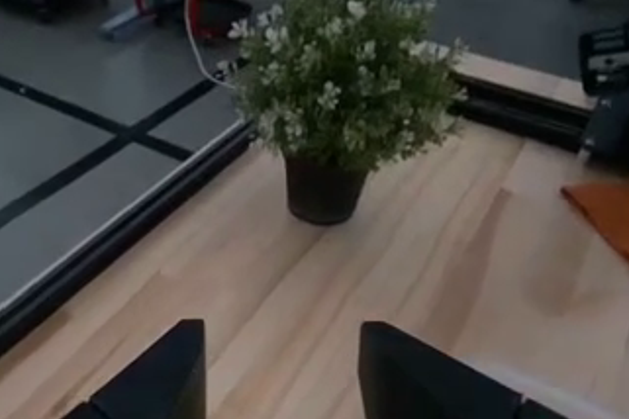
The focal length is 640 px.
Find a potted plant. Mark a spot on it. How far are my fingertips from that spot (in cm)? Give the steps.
Where the fingertips would meet: pixel (287, 355), depth ≈ 11.0 cm
Potted plant: pixel (347, 91), depth ≈ 46.6 cm
Forward = object depth - fingertip depth = 46.6 - 11.0 = 35.6 cm
Right of the fingertips ≈ 7.8 cm
Down from the fingertips ≈ -13.2 cm
Straight-line distance = sqrt(forward^2 + right^2 + down^2) = sqrt(35.6^2 + 7.8^2 + (-13.2)^2) = 38.8 cm
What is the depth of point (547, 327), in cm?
50.6
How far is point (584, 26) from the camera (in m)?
3.289
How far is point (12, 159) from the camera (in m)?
2.235
